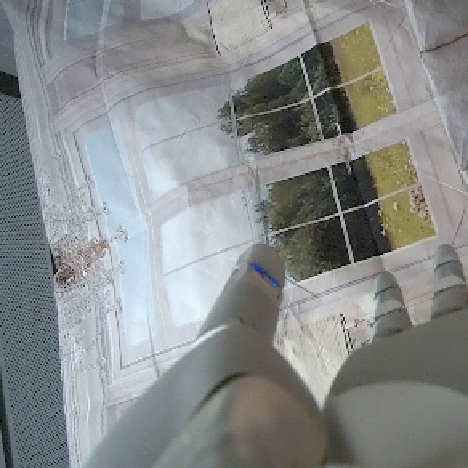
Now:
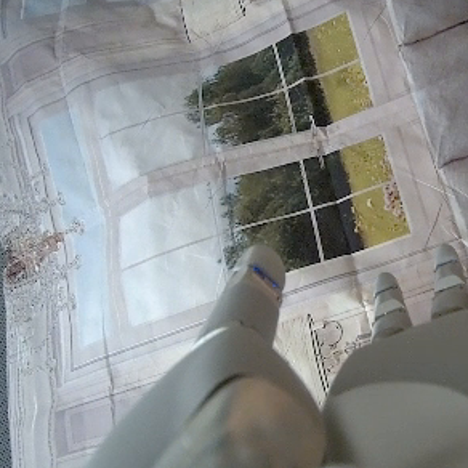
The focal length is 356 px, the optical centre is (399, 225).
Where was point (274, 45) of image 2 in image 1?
[300, 56]
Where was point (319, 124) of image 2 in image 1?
[345, 131]
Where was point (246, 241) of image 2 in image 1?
[280, 245]
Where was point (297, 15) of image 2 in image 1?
[321, 26]
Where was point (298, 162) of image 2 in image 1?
[327, 169]
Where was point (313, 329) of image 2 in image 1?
[345, 327]
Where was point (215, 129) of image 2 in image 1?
[247, 138]
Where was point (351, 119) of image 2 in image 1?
[376, 125]
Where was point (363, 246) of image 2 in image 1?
[390, 247]
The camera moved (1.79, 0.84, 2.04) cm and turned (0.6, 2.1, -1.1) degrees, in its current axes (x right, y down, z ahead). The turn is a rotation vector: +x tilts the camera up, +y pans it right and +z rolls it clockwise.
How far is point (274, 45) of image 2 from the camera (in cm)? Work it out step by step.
Same point in image 1: (300, 56)
Lens distortion: small, but non-square pixels can throw off triangulation
Depth by eye ~ 57.2 cm
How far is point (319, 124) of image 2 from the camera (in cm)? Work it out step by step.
Same point in image 1: (345, 131)
Lens distortion: small, but non-square pixels can throw off triangulation
Depth by eye ~ 54.2 cm
